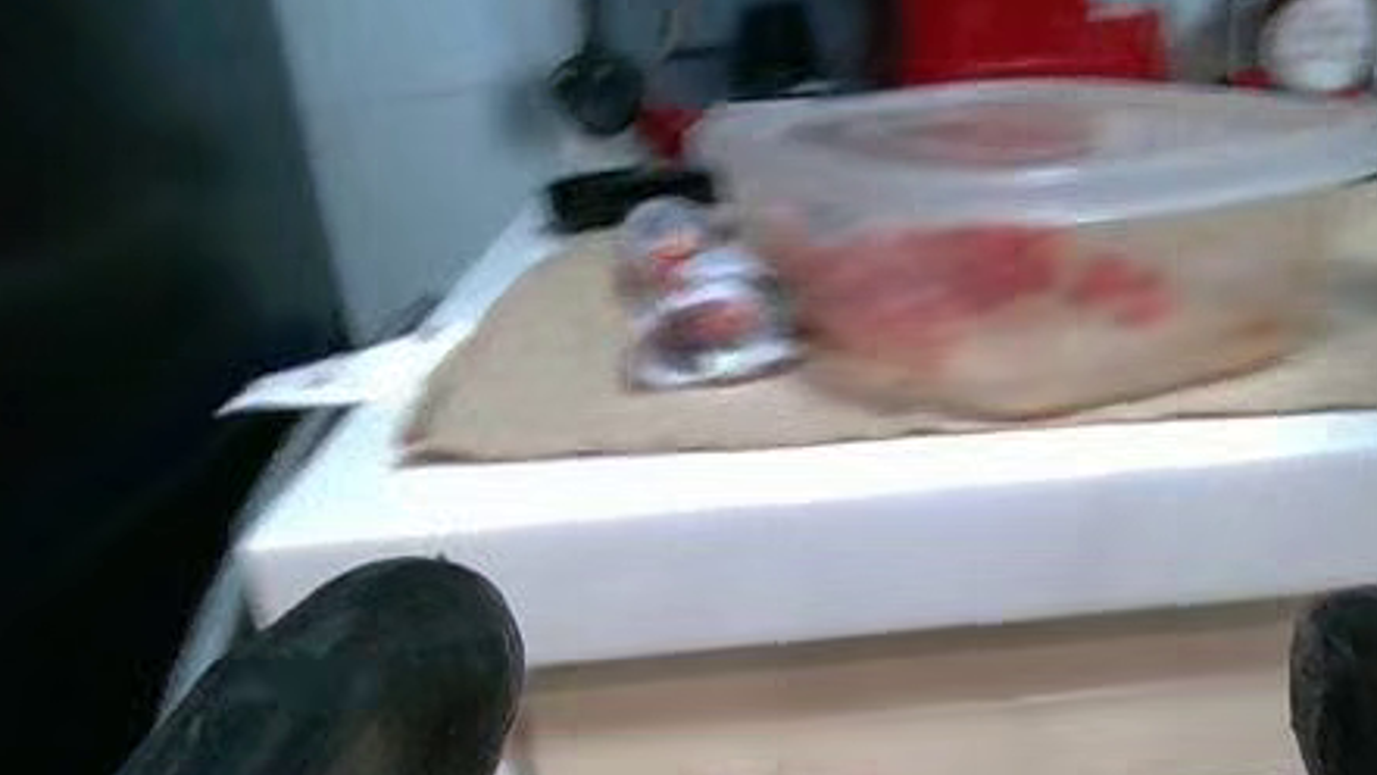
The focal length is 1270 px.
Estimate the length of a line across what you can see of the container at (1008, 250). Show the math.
Actual span ≈ 14.5 cm
Opposite edges: (757, 250), (1325, 250)
Span in the image = 1325 - 757 = 568 px
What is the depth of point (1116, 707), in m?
0.304
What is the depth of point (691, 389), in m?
0.327
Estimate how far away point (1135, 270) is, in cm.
27.4
